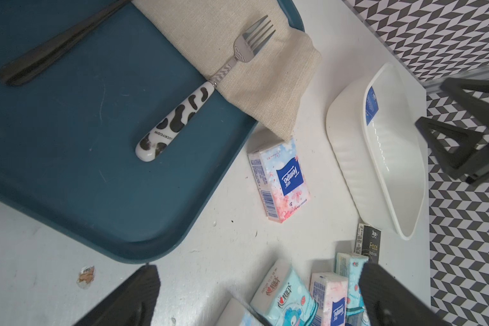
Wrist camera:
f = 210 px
From the end effector fingertips to the blue tray at (57, 142) it is 0.14 metres.
From the hand's current position, the beige cloth at (223, 26) is to the left.
Looking through the wrist camera, the vertical separation between the gripper's forward line and the cow-patterned fork at (206, 89) is 0.04 metres up.
Of the single pink-white packet at (280, 181) and the dark spoon at (91, 22), the one the claw is nearest to is the single pink-white packet.
The beige cloth at (223, 26) sits 0.21 metres from the camera.
